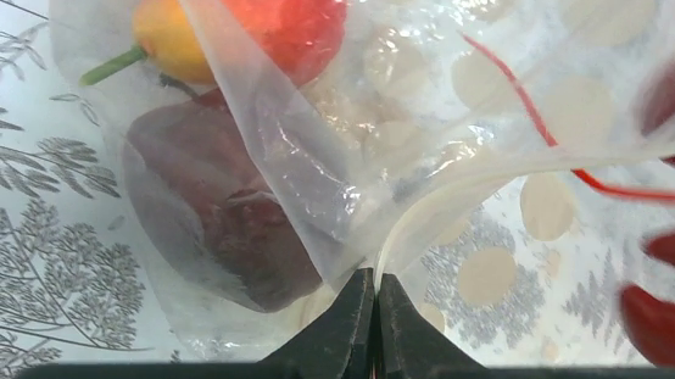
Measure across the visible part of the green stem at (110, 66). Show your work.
Actual size ≈ 2.8 cm
Edge pixels: (79, 83), (143, 50)
Apparent size = √((143 - 79)² + (83 - 50)²) = 72 px
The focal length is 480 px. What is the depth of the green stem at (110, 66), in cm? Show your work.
Distance = focal length × actual size / apparent size = 480 × 2.8 / 72 = 18.7 cm
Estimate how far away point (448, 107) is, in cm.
26.7
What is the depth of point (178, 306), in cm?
21.3
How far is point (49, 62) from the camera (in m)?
0.18
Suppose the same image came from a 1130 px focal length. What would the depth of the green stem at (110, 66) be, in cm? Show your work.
Distance = focal length × actual size / apparent size = 1130 × 2.8 / 72 = 43.9 cm
